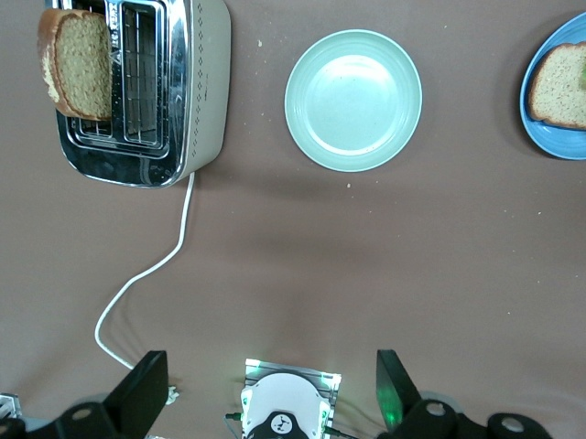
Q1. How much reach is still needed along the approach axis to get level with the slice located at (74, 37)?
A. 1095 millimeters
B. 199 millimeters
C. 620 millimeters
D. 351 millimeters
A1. B. 199 millimeters

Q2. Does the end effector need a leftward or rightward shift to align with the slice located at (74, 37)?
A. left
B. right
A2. A. left

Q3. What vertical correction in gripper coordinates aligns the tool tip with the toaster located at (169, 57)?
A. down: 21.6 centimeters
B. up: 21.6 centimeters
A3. B. up: 21.6 centimeters

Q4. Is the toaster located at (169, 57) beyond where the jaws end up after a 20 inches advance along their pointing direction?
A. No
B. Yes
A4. A. No

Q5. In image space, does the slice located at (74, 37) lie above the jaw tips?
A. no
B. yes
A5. B. yes

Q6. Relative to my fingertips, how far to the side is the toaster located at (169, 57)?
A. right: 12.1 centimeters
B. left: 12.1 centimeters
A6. B. left: 12.1 centimeters

